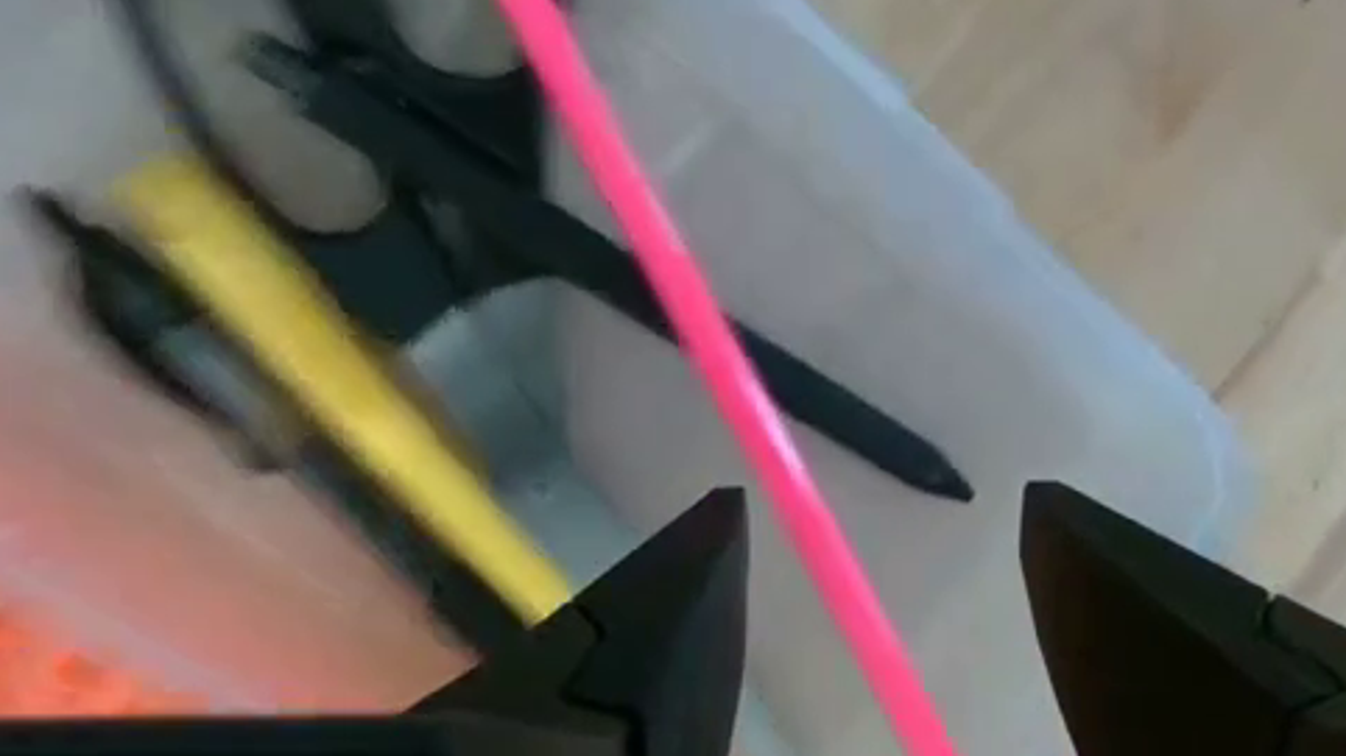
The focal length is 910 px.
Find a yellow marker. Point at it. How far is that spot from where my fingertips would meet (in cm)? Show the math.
Where the fingertips would meet: pixel (881, 513), depth ≈ 11.0 cm
Yellow marker: pixel (216, 246), depth ≈ 13.8 cm
Ahead = object depth - fingertip depth = 13.8 - 11.0 = 2.8 cm
Right of the fingertips ≈ -9.9 cm
Down from the fingertips ≈ -3.6 cm
Total distance = sqrt(ahead^2 + right^2 + down^2) = sqrt(2.8^2 + (-9.9)^2 + (-3.6)^2) = 10.9 cm
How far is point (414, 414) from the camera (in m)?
0.147
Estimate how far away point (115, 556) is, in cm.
15.4
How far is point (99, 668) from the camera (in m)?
0.156
